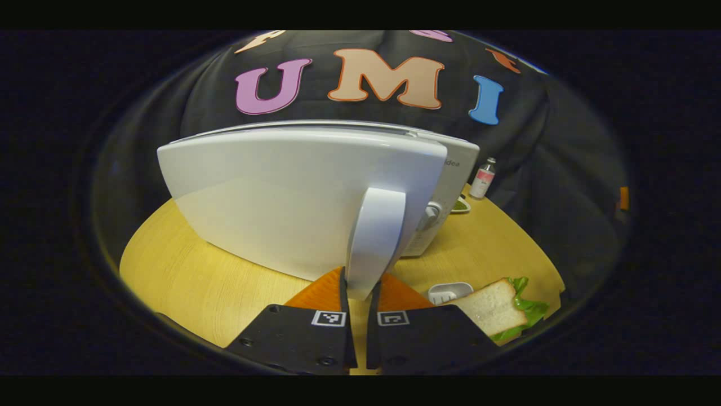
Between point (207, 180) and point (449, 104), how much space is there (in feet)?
2.107

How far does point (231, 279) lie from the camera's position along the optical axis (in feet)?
0.646

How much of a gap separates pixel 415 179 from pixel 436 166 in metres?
0.013

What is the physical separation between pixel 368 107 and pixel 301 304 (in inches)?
21.72

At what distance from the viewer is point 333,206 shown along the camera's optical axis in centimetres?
10.4

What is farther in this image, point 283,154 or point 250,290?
point 250,290

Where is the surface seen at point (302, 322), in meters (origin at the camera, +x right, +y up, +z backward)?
(-0.026, -0.059, -0.061)

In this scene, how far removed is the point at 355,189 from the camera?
0.304 ft

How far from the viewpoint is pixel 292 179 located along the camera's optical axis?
0.095 metres

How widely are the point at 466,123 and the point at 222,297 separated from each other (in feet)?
2.650

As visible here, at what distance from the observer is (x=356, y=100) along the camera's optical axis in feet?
1.466

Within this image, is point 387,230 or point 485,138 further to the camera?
point 485,138

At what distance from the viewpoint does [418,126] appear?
503 millimetres

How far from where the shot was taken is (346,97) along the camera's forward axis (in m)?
0.440

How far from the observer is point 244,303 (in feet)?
0.558

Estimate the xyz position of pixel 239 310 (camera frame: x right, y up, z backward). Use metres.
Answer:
(-0.162, -0.159, -0.158)

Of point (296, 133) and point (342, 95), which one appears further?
point (342, 95)
